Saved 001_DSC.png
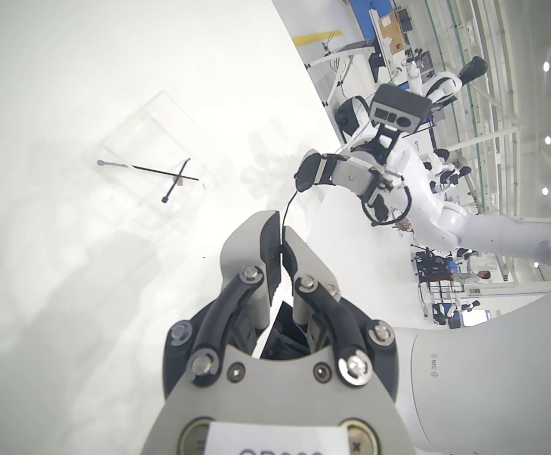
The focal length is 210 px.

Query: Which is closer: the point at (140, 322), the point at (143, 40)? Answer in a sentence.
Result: Between the point at (140, 322) and the point at (143, 40), the lens is nearest to the point at (140, 322).
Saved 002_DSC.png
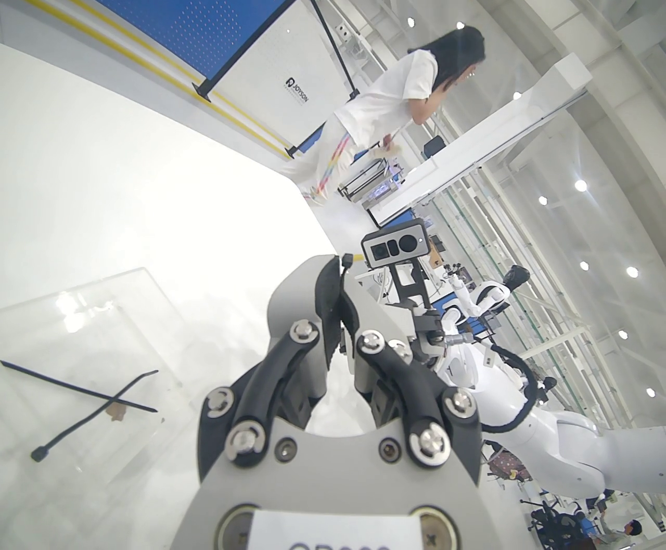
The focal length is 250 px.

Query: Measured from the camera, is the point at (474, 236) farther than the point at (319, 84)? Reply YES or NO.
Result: YES
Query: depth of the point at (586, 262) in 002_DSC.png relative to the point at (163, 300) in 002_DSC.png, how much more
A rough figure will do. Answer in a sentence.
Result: Seen from the camera, the point at (586, 262) in 002_DSC.png lies further off than the point at (163, 300) in 002_DSC.png by about 410 centimeters.
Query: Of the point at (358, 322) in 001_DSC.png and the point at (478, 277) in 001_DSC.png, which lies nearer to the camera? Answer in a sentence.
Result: Comparing the point at (358, 322) in 001_DSC.png with the point at (478, 277) in 001_DSC.png, the nearer to the camera is the point at (358, 322) in 001_DSC.png.
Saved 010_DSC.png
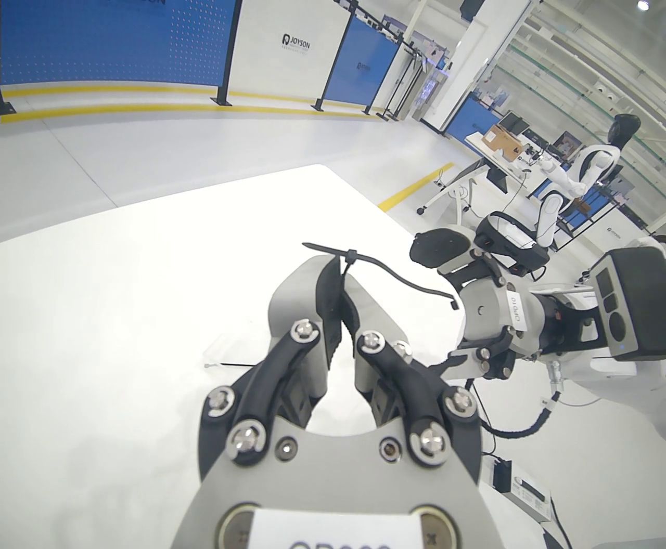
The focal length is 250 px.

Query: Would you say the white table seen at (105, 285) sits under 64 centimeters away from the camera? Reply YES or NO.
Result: YES
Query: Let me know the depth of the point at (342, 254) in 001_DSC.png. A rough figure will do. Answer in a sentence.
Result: The estimated depth of the point at (342, 254) in 001_DSC.png from the camera is 217 centimeters.
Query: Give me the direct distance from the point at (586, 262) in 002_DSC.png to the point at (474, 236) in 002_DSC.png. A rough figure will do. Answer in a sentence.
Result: A straight line from the point at (586, 262) in 002_DSC.png to the point at (474, 236) in 002_DSC.png would be 203 centimeters long.
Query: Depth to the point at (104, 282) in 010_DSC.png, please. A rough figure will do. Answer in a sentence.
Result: Along the camera's viewing axis, the point at (104, 282) in 010_DSC.png is 31 centimeters out.
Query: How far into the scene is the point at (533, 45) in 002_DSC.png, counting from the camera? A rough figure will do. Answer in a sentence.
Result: The camera sees the point at (533, 45) in 002_DSC.png at a depth of 315 centimeters.
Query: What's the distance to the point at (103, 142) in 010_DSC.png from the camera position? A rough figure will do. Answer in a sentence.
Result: From where the picture was taken, the point at (103, 142) in 010_DSC.png is about 132 centimeters away.
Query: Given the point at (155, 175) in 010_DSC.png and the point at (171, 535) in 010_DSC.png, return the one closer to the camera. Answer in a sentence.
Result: Comparing the point at (155, 175) in 010_DSC.png and the point at (171, 535) in 010_DSC.png, the smaller distance from the camera belongs to the point at (171, 535) in 010_DSC.png.
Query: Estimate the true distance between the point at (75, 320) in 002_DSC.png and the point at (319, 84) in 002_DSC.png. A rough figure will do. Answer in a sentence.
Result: From the point at (75, 320) in 002_DSC.png to the point at (319, 84) in 002_DSC.png it is 315 centimeters.
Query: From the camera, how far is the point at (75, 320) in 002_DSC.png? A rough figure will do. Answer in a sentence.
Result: From the lens, the point at (75, 320) in 002_DSC.png is about 15 centimeters away.
